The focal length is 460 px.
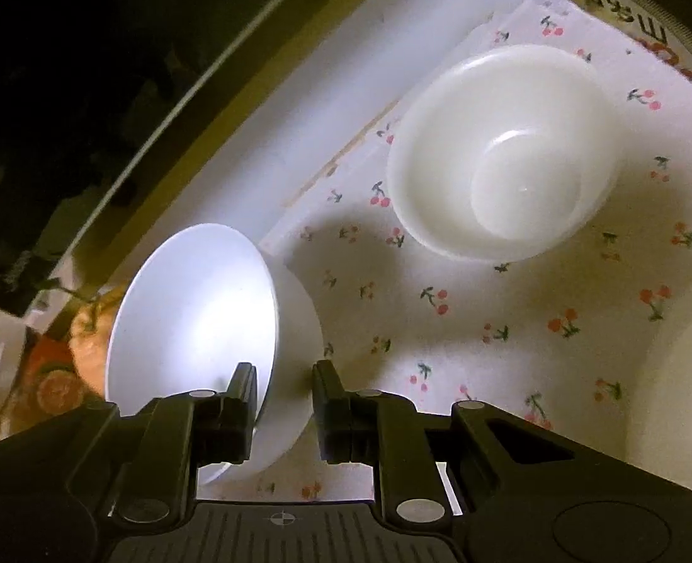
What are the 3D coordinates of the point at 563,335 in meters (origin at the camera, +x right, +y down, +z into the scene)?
(0.095, 0.024, 0.188)

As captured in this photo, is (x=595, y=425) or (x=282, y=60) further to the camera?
(x=282, y=60)

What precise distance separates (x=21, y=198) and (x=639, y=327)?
30.4 cm

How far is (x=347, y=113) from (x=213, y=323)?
18.2 centimetres

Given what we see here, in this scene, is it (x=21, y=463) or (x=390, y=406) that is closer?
(x=21, y=463)

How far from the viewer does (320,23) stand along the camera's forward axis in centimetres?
25.3

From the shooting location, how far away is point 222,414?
96 millimetres

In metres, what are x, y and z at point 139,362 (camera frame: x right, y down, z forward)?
(-0.088, 0.036, 0.187)

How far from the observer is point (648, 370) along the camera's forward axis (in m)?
0.160

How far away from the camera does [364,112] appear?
30.9 cm

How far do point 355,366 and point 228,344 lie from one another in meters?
0.081

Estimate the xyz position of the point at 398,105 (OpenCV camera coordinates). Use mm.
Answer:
(37, -116, 297)

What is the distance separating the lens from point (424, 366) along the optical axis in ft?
0.729

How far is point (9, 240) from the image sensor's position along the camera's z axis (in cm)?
21.7

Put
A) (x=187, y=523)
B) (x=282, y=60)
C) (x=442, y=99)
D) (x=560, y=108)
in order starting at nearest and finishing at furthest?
(x=187, y=523)
(x=560, y=108)
(x=442, y=99)
(x=282, y=60)

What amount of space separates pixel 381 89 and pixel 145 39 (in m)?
0.170

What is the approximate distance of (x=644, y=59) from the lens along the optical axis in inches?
7.58

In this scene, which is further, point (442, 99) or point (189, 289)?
point (442, 99)

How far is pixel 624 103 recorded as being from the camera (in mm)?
197

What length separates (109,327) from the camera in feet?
0.821

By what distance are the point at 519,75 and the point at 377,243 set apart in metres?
0.121

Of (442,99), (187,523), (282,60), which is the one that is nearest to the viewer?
(187,523)

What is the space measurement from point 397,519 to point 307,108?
0.276 metres
